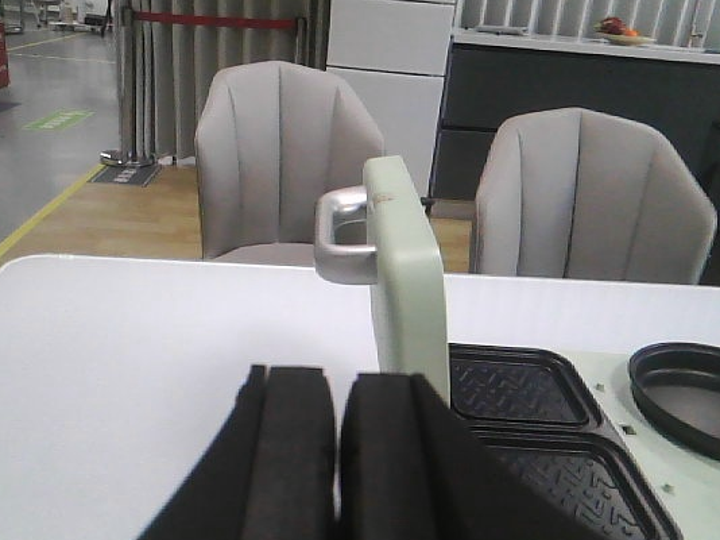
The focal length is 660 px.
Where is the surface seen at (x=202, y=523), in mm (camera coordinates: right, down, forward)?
(-17, 28, 74)

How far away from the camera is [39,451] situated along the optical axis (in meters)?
0.53

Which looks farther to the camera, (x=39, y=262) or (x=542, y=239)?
(x=542, y=239)

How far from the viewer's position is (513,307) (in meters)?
0.86

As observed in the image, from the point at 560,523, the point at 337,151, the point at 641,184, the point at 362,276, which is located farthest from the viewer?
the point at 337,151

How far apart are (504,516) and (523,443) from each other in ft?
1.49

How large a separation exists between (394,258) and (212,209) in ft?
4.38

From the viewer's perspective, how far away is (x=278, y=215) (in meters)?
1.78

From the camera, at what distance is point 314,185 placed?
1745 mm

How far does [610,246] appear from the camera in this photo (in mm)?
1406

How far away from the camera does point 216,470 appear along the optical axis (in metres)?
0.08

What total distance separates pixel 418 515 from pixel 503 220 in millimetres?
1296

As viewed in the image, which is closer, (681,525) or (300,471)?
(300,471)

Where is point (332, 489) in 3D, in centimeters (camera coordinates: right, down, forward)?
(-0.4, 2.8, 8.6)

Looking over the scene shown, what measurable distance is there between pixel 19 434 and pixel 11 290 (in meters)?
0.28

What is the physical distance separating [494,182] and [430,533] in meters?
1.29

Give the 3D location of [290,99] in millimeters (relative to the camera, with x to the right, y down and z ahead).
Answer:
(-181, -445, 1717)

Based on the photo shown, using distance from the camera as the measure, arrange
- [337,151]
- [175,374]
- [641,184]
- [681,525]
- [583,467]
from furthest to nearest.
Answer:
[337,151]
[641,184]
[175,374]
[583,467]
[681,525]

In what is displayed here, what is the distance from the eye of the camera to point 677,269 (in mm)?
1340

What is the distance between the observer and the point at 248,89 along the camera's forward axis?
65.62 inches

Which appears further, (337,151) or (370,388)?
(337,151)

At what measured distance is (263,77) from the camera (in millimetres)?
1697

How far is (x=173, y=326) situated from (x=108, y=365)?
0.10 meters
